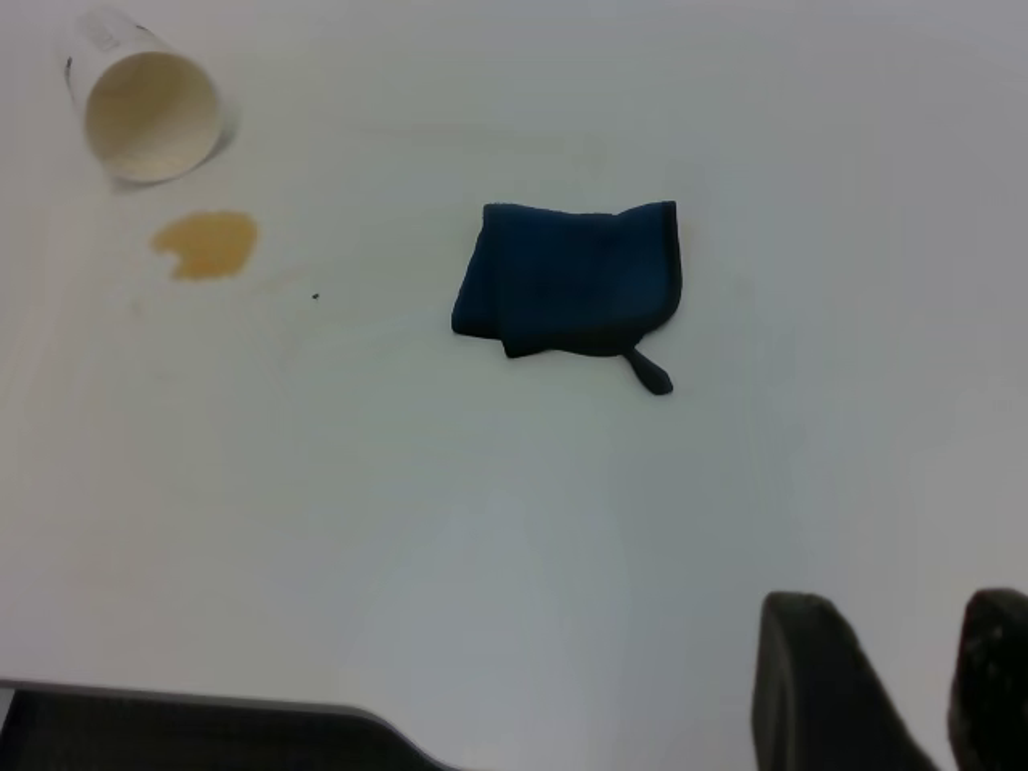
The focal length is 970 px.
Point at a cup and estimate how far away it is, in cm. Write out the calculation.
Location: (148, 103)
Endpoints: (78, 112), (202, 69)
Size in pixels = √((202 − 78)² + (112 − 69)²) = 131 px
Actual size ≈ 8.5 cm
Depth = focal length × actual size / size in pixels = 970 × 8.5 / 131 = 62.9 cm
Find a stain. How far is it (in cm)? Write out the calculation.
Location: (212, 241)
Endpoints: (153, 248), (254, 242)
Size in pixels = √((254 − 153)² + (248 − 242)²) = 101 px
Actual size ≈ 6.6 cm
Depth = focal length × actual size / size in pixels = 970 × 6.6 / 101 = 63.4 cm
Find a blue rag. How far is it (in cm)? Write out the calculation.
Location: (566, 281)
Endpoints: (465, 278), (678, 299)
Size in pixels = √((678 − 465)² + (299 − 278)²) = 214 px
Actual size ≈ 12.7 cm
Depth = focal length × actual size / size in pixels = 970 × 12.7 / 214 = 57.6 cm
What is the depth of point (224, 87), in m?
0.724
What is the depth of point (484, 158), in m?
0.669
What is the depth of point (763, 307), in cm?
58.3
